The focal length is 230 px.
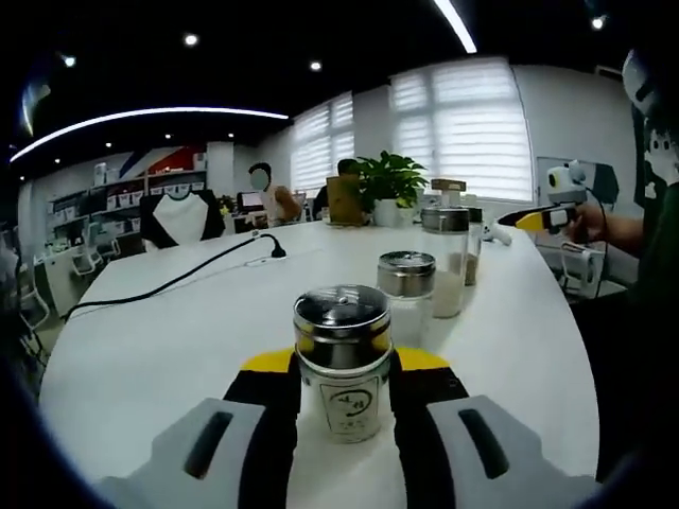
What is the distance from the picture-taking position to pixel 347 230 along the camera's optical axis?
953 millimetres

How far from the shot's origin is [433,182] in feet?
5.841

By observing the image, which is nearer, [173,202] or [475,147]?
[173,202]

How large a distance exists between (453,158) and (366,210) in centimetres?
179.3

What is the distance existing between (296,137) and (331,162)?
1196 millimetres

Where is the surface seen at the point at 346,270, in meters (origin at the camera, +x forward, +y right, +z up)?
(0.414, -0.001, -0.036)

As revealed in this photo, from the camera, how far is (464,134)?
6.526 feet

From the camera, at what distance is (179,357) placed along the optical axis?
0.499ft

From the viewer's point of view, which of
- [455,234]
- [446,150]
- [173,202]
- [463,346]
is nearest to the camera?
[463,346]

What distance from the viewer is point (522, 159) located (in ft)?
5.321

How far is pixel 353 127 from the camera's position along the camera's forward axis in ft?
9.604

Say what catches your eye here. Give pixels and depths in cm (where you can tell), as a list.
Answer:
- white table (159, 350)
- black power cable (191, 274)
- potted plant (393, 180): 92.7 cm
- small seasoning bottle (343, 366): 7.9 cm

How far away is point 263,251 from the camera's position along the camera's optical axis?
0.590m

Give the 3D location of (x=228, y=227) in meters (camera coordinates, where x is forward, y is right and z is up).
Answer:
(2.498, -1.478, 0.302)

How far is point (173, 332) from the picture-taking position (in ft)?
0.627

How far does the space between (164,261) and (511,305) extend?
0.830m

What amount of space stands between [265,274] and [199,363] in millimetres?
264

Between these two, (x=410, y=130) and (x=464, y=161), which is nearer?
(x=464, y=161)
